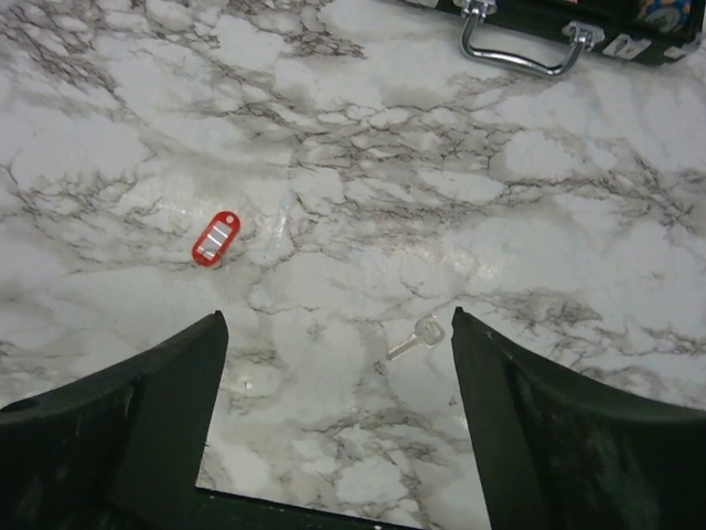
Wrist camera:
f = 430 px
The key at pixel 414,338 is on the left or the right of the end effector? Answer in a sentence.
For the key at pixel 414,338, it's right.
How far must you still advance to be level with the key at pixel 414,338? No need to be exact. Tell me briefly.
4 inches ahead.
